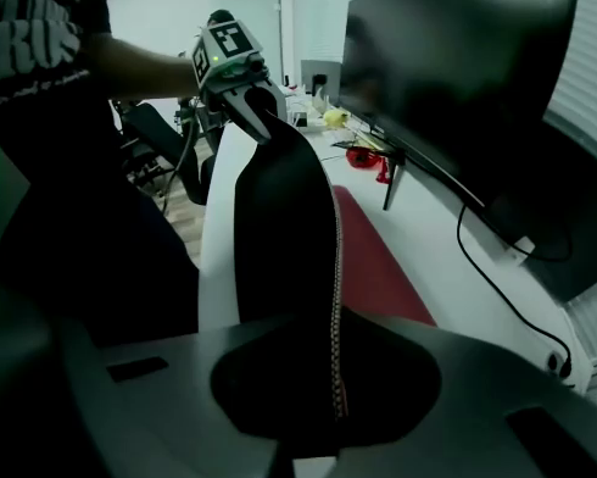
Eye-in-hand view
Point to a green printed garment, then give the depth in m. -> This photo doesn't show any green printed garment.
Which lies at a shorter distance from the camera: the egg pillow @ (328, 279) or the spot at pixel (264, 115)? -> I don't see the egg pillow anywhere in the frame.
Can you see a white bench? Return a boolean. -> true
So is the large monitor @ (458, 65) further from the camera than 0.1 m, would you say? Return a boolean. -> true
